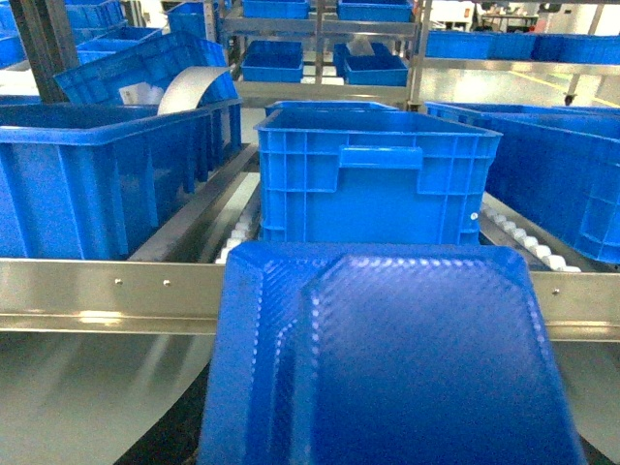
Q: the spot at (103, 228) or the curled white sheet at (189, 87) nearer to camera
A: spot at (103, 228)
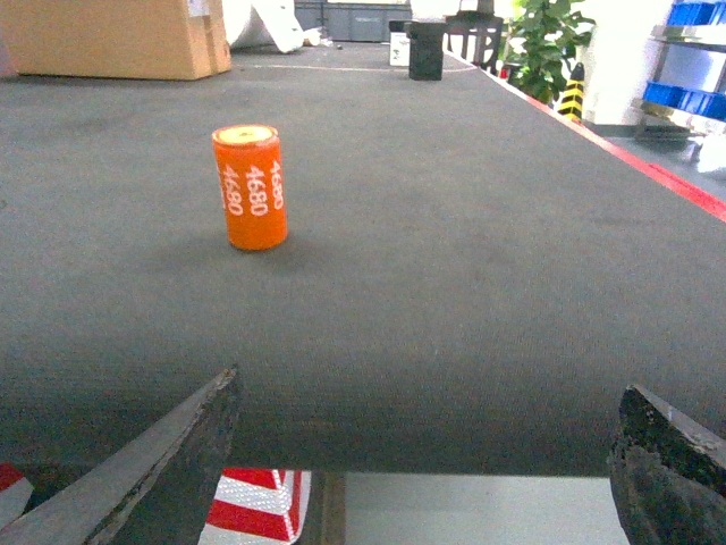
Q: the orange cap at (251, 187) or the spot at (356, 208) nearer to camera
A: orange cap at (251, 187)
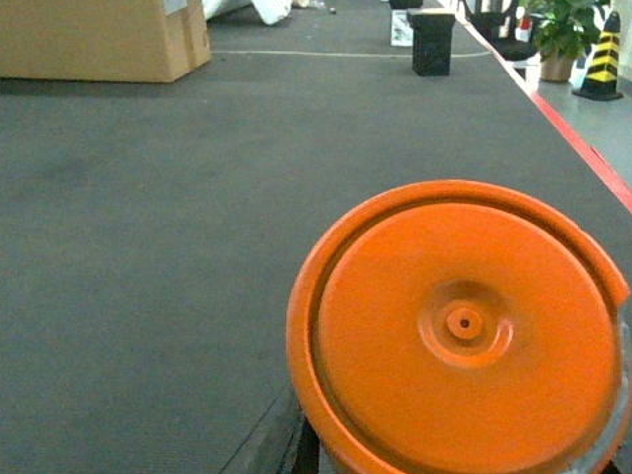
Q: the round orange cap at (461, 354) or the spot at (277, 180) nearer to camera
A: round orange cap at (461, 354)
